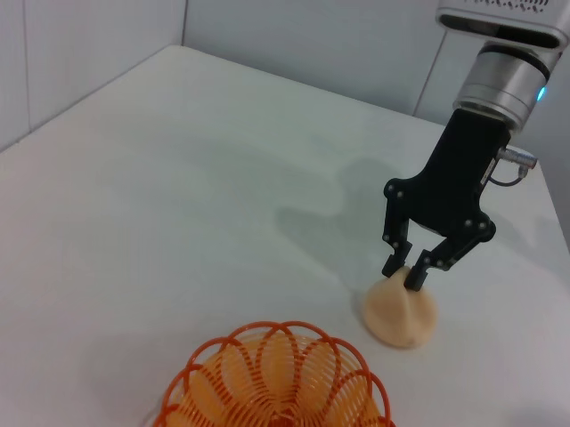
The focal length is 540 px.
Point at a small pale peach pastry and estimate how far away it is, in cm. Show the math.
Position in the image: (401, 311)
Edges: (375, 283), (426, 342)
Size in the image = sqrt((426 - 375)**2 + (342 - 283)**2) = 78 px
Real size ~ 6.2 cm
Distance from the camera = focal length * real size / size in the image = 540 * 6.2 / 78 = 42.9 cm
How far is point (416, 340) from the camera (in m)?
0.44
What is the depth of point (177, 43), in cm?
87.0
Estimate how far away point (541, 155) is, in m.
0.85
